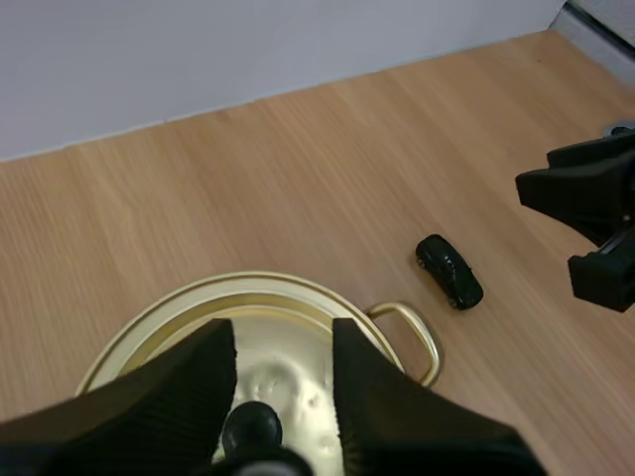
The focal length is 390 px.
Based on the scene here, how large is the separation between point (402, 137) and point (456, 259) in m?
0.163

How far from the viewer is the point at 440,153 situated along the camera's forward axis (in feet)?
1.363

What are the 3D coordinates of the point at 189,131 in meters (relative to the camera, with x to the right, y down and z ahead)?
(-0.132, -0.103, 0.375)

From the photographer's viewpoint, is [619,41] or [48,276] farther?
[619,41]

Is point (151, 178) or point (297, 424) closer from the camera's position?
point (297, 424)

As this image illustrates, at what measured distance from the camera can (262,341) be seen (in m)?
0.218

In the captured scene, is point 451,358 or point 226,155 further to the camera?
point 226,155

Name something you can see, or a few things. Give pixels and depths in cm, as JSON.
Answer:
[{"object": "knob", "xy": [250, 427], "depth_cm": 17.1}, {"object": "car", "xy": [448, 271], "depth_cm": 31.7}]

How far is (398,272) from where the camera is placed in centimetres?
33.2

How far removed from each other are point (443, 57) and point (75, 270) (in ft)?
1.609

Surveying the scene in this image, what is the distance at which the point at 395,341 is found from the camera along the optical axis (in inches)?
11.81

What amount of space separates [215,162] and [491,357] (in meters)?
0.294

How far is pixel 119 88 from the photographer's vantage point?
32.3 centimetres

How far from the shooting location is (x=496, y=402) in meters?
0.288

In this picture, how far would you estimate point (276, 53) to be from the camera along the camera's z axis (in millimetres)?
375

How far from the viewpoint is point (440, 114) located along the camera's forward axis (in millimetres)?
450

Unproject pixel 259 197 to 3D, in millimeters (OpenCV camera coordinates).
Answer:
(-59, -35, 349)

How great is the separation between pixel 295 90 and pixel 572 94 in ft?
1.249
